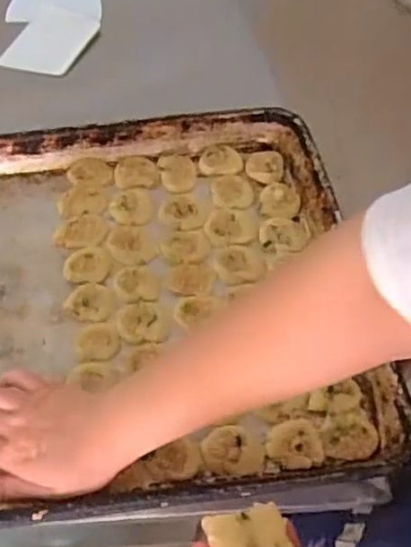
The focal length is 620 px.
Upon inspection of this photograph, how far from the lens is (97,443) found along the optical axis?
449 millimetres

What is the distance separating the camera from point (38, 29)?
79.1 cm

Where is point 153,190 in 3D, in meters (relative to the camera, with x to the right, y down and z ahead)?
(-0.059, -0.088, 0.674)

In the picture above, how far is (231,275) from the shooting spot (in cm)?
63.2

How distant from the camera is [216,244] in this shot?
2.131ft

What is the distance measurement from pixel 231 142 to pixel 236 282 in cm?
17.7

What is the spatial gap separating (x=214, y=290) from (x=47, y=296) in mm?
165

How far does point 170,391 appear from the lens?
42.0cm

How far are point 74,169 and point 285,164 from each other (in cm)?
23.0

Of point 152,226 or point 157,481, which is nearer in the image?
point 157,481

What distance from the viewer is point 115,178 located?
2.215 feet

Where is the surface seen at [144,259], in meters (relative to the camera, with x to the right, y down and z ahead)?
(-0.063, -0.013, 0.631)

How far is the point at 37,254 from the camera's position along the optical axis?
0.622 meters

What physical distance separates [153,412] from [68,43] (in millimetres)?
543

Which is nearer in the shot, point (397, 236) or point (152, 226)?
point (397, 236)

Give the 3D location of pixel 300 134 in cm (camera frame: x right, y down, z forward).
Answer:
(9.5, -14.6, 70.1)

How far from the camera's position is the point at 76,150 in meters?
0.664

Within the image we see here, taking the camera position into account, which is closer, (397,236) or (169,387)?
(397,236)

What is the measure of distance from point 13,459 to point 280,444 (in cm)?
22.8

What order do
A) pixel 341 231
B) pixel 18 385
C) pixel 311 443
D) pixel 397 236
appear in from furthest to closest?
pixel 311 443
pixel 18 385
pixel 341 231
pixel 397 236

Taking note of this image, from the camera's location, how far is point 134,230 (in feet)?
2.109

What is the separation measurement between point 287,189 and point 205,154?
0.318 ft

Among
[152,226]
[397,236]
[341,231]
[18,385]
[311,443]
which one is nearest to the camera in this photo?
[397,236]
